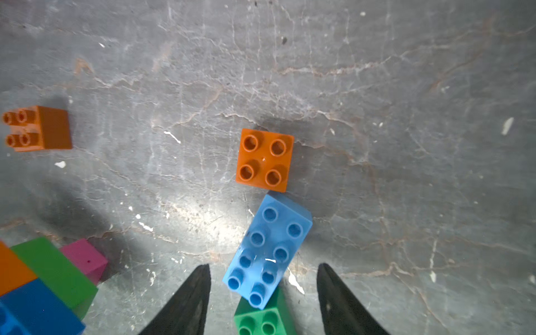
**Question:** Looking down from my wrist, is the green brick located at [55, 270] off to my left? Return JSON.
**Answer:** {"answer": true}

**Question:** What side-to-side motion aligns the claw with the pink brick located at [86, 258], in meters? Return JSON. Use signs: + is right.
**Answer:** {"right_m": -0.149}

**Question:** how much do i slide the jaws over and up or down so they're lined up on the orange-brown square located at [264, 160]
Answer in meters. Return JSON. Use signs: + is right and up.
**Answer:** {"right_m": 0.000, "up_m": 0.041}

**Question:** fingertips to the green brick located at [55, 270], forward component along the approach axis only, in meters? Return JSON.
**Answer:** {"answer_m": 0.029}

